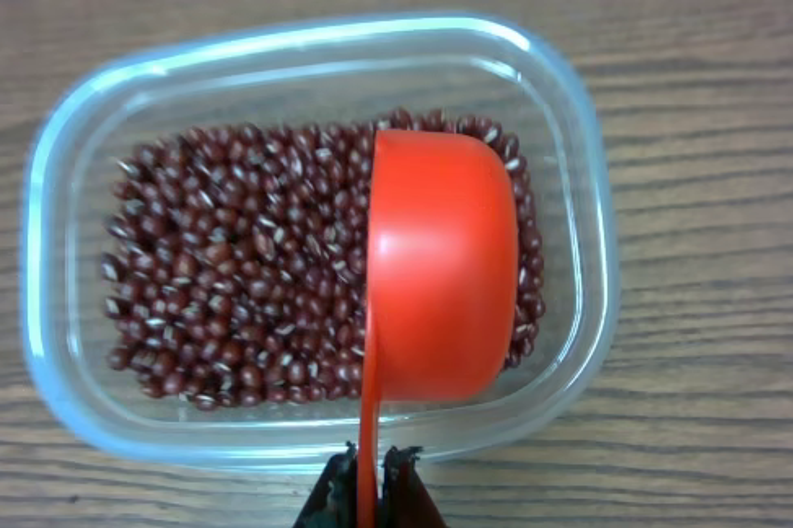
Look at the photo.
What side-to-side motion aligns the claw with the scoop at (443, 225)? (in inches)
right by 0.4 in

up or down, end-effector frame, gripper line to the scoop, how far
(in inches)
up by 1.6 in

